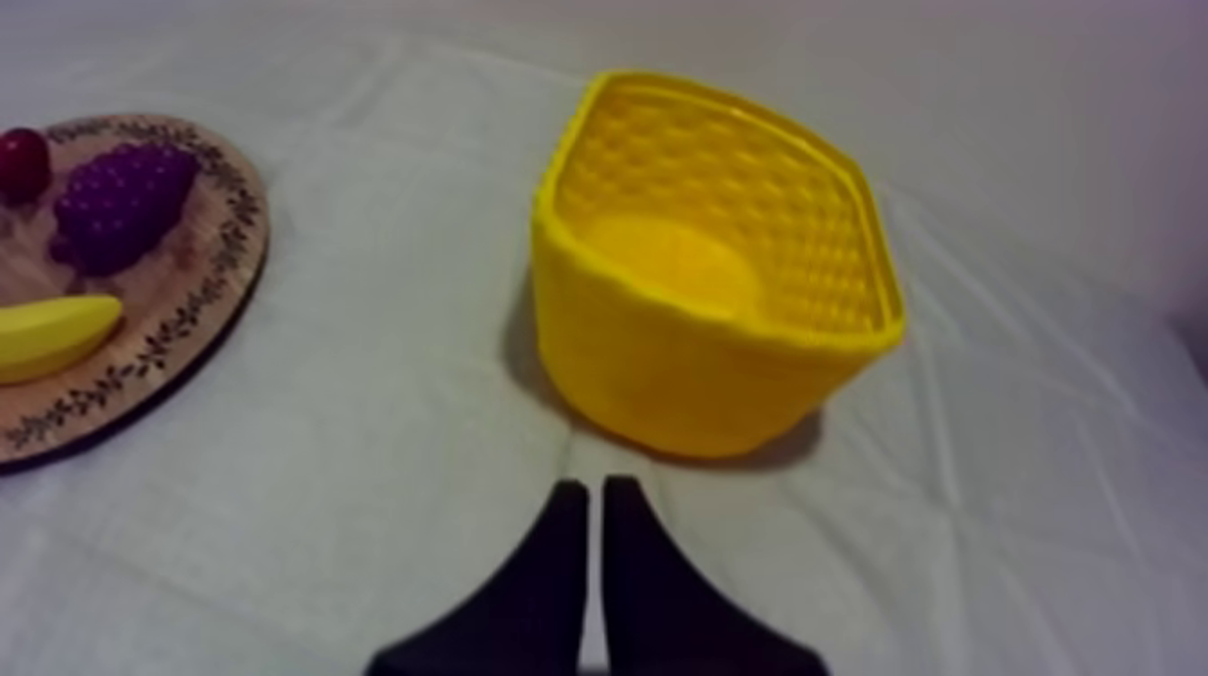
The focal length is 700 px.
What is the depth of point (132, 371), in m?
0.280
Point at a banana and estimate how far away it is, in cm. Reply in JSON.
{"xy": [53, 329], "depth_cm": 25.7}
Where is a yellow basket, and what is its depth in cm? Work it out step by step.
Position in the image: (777, 329)
Edges: (538, 199), (875, 358)
Size in pixels = √((875 - 538)² + (358 - 199)²) = 373 px
True size ≈ 16.0 cm
Distance = focal length · true size / size in pixels = 700 · 16.0 / 373 = 30.0 cm
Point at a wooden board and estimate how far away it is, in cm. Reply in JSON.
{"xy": [182, 290], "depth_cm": 32.3}
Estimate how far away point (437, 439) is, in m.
0.322
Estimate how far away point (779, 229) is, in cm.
45.9
